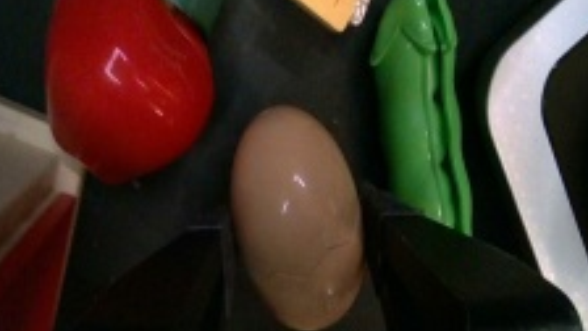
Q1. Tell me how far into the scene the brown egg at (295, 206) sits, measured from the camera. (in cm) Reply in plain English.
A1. Roughly 12.2 cm from the viewpoint.

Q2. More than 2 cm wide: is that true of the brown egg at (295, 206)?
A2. yes

